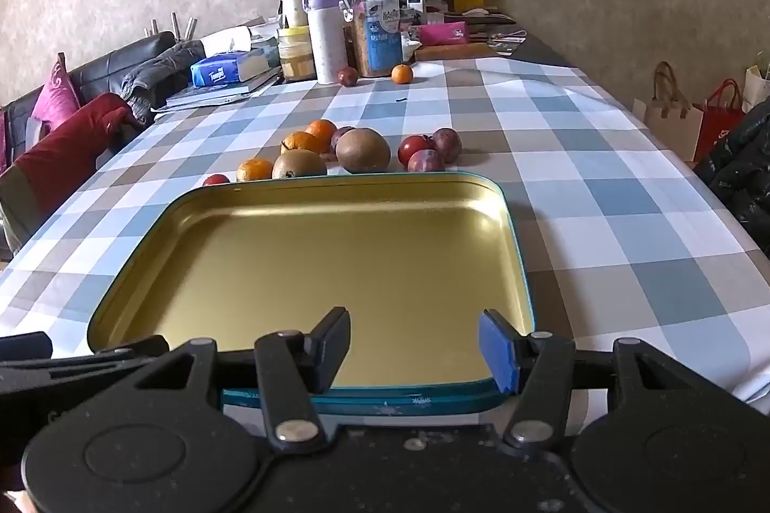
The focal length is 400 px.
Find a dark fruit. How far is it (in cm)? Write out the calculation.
Location: (426, 160)
Opposite edges: (409, 160), (443, 160)
Span in pixels = 443 - 409 = 34 px
Actual span ≈ 3.2 cm
Distance = focal length × actual span / span in pixels = 400 × 3.2 / 34 = 37.6 cm
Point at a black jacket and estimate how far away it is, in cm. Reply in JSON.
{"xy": [757, 175], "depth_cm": 57.8}
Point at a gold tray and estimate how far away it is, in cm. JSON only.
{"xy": [238, 262], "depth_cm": 31.5}
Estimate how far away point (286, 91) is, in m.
0.725
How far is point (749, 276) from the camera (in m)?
0.245
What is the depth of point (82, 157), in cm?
57.5
